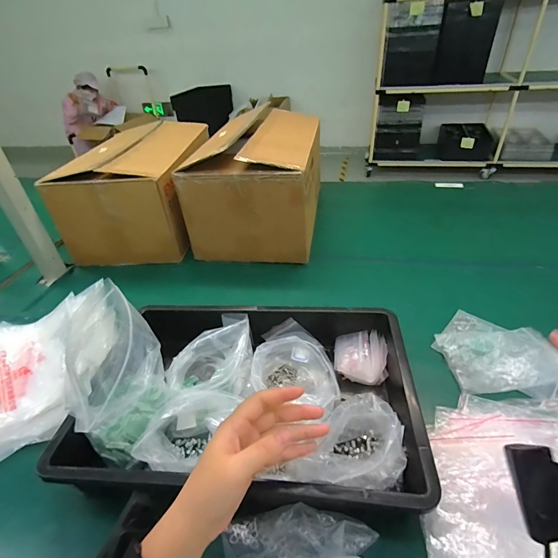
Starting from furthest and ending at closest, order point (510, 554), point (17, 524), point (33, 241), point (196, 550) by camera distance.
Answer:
1. point (33, 241)
2. point (17, 524)
3. point (510, 554)
4. point (196, 550)

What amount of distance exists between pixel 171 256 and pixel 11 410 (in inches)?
18.44

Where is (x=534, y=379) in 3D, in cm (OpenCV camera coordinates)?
(38.1, 15.0, 51.4)

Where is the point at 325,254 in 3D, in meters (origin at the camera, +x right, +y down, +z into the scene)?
(0.121, -0.063, 0.884)

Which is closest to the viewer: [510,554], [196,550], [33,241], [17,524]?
[196,550]

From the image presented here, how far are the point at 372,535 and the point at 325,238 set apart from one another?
0.678 m

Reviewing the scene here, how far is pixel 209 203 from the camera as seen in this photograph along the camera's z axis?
2.545ft

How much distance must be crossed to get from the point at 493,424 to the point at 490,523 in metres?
0.114

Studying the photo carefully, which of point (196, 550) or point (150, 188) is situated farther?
point (150, 188)

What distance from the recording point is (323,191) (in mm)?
1181

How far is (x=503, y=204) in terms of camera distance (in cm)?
107.0

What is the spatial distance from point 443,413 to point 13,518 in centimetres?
56.4

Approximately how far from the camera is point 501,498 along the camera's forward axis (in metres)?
0.379

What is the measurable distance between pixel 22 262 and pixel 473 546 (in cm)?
109.7

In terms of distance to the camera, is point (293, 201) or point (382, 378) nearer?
point (382, 378)

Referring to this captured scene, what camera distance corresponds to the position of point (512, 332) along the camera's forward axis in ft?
1.946

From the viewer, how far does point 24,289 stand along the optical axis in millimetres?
843

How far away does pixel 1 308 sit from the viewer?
774mm

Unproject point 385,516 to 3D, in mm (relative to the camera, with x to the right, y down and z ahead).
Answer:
(120, 267, 387)

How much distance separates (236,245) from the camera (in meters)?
0.836

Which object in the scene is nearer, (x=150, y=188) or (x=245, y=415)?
(x=245, y=415)

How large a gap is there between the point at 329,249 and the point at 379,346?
0.401 metres

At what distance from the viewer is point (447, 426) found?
0.454 meters
